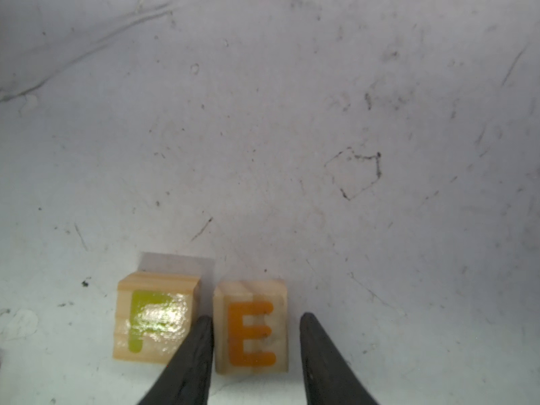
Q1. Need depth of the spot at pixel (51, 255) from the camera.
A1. 3.8 inches.

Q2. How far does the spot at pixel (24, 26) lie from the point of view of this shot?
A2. The depth is 3.7 inches.

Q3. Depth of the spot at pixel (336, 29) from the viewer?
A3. Depth: 4.1 inches.

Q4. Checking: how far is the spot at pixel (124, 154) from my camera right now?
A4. It's 3.8 inches away.

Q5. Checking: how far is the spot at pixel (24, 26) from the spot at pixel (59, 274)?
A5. That's roughly 4.2 inches.

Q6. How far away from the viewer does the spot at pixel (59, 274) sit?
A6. It's about 3.8 inches away.

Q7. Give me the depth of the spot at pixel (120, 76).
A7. Somewhere near 3.8 inches.

